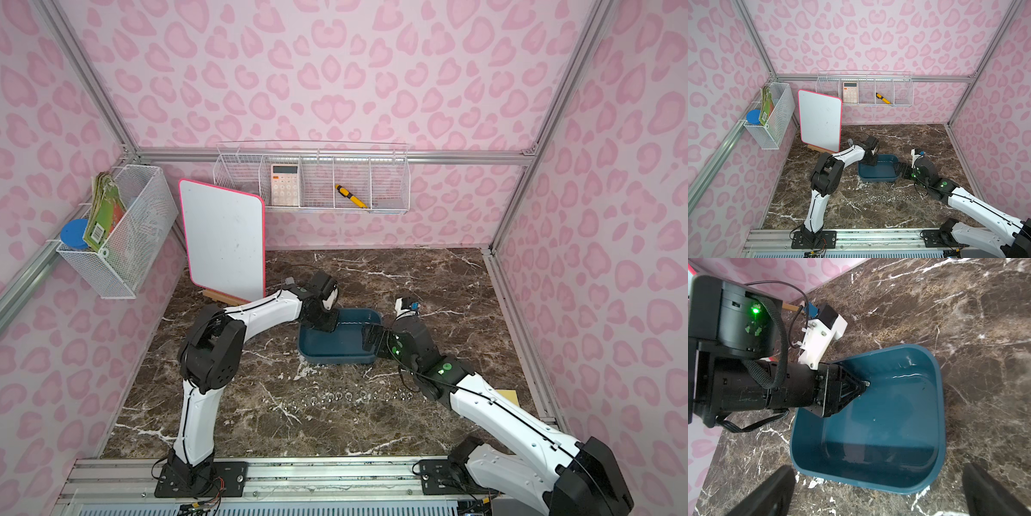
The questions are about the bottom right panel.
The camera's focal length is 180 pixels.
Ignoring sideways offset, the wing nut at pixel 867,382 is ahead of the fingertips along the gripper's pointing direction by 9 inches.
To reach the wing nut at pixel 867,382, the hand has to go left.
